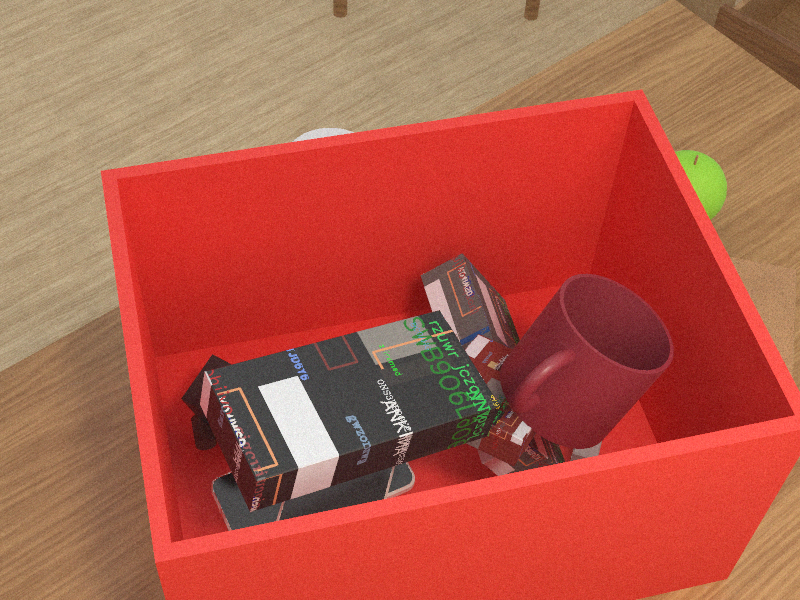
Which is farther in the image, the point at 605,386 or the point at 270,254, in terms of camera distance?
the point at 270,254

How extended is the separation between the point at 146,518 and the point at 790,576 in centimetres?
48.8

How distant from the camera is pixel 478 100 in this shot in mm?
2308

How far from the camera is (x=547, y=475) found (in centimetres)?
72.0

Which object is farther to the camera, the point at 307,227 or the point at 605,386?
the point at 307,227

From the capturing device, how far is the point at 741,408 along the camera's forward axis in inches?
32.45

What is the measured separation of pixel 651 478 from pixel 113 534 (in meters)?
0.414

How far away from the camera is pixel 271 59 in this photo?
7.727 feet

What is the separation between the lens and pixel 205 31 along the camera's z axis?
7.861 ft

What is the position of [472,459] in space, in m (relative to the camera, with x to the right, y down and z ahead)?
(0.057, 0.126, 0.973)

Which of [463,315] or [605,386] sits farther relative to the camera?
[463,315]

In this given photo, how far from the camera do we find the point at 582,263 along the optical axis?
1064 millimetres

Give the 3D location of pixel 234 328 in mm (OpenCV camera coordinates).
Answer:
(-136, 23, 1015)

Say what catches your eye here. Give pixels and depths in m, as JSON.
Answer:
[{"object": "mug", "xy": [579, 371], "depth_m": 0.798}]

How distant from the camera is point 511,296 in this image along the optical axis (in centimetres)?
107.3

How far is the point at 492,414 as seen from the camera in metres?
0.805

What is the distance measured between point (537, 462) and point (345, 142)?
0.893ft

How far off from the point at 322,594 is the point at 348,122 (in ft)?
5.184
